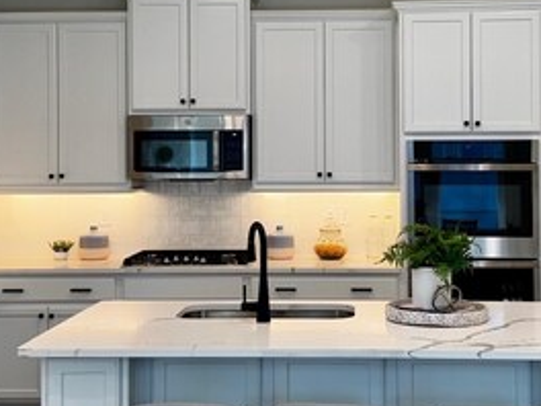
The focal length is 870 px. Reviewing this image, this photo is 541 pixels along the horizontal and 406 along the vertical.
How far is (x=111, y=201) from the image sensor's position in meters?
5.75

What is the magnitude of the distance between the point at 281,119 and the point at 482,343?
2709 mm

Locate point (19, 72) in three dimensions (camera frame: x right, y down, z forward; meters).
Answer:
(-1.54, -0.81, 5.42)

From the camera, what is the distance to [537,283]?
4825 millimetres

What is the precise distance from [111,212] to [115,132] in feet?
2.01

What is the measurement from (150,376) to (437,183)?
228 centimetres

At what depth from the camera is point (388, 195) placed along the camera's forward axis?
18.2 feet

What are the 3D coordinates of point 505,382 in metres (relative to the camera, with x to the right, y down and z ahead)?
(0.83, 0.63, 3.10)

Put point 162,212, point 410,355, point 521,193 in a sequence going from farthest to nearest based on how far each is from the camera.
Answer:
point 162,212, point 521,193, point 410,355

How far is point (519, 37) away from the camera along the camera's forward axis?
483 centimetres

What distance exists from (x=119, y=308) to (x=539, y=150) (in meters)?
2.53

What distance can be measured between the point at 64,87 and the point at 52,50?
0.78ft

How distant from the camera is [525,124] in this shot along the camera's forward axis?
483 centimetres

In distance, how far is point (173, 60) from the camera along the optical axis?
5222 millimetres

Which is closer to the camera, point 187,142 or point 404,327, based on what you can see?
point 404,327

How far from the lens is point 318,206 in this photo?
18.5ft

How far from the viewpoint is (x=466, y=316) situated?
123 inches

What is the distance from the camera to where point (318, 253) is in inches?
213

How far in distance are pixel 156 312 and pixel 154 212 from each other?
7.50ft

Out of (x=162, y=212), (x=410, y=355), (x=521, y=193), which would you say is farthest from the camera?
(x=162, y=212)

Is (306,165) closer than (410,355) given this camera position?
No

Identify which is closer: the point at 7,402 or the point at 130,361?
the point at 130,361

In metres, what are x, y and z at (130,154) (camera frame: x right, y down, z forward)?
(-0.84, -0.30, 5.32)
